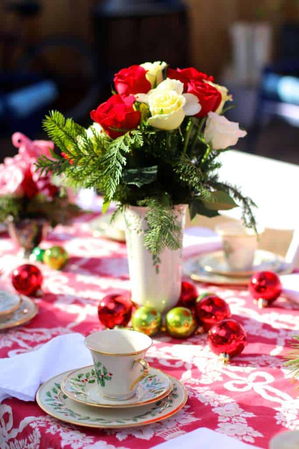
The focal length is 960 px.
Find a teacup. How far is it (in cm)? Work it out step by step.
Location: (119, 360)
Edges: (116, 329), (122, 400)
Size in pixels = √((122 - 116)² + (400 - 329)²) = 71 px
Actual size ≈ 9.5 cm
Depth = focal length · actual size / size in pixels = 960 · 9.5 / 71 = 128.5 cm
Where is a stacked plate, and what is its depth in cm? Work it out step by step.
Location: (107, 412)
Edges: (36, 398), (185, 401)
Size in pixels = √((185 - 36)² + (401 - 398)²) = 149 px
Actual size ≈ 20.1 cm
Depth = focal length · actual size / size in pixels = 960 · 20.1 / 149 = 129.5 cm
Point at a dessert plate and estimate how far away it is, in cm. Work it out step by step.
Location: (106, 415)
Edges: (39, 405), (180, 409)
Size in pixels = √((180 - 39)² + (409 - 405)²) = 141 px
Actual size ≈ 18.9 cm
Depth = focal length · actual size / size in pixels = 960 · 18.9 / 141 = 128.7 cm
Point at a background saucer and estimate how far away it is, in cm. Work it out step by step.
Location: (224, 268)
Edges: (199, 264), (282, 261)
Size in pixels = √((282 - 199)² + (264 - 261)²) = 83 px
Actual size ≈ 16.2 cm
Depth = focal length · actual size / size in pixels = 960 · 16.2 / 83 = 187.4 cm
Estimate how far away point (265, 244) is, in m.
2.197
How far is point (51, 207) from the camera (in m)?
1.987
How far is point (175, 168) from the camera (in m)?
1.495
